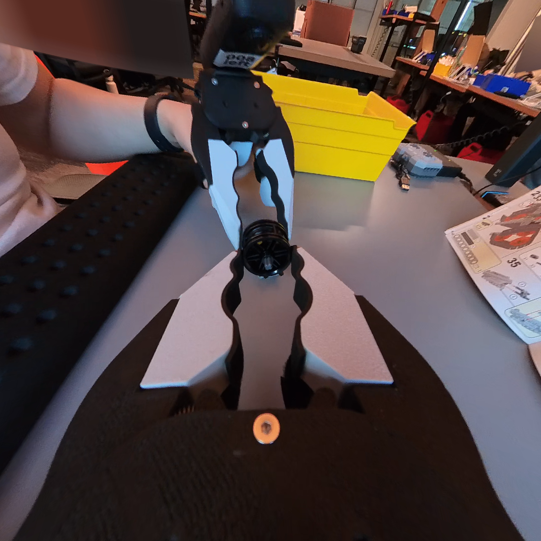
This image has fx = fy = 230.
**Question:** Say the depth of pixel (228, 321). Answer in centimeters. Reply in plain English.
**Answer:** It's roughly 8.3 centimetres from the lens.

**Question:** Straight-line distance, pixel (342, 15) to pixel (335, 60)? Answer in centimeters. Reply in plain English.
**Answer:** That's roughly 132.4 centimetres.

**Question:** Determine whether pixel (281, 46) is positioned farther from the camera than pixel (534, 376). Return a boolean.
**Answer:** True

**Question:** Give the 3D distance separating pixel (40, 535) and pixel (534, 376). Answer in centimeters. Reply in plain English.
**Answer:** 31.9 centimetres or so.

